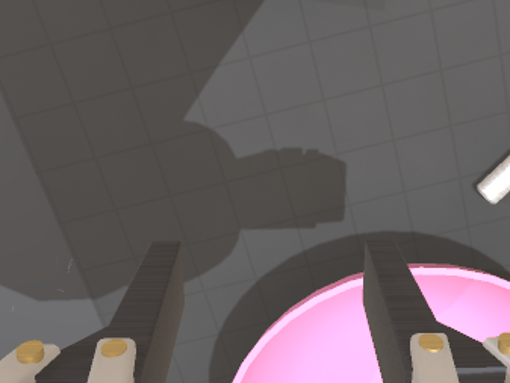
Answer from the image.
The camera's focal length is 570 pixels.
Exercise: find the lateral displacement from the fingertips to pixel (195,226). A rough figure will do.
3 centimeters left.
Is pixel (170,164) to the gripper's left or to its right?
Left.
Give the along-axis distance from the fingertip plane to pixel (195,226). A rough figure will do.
10 centimeters.
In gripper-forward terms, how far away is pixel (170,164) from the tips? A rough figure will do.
10 centimeters.
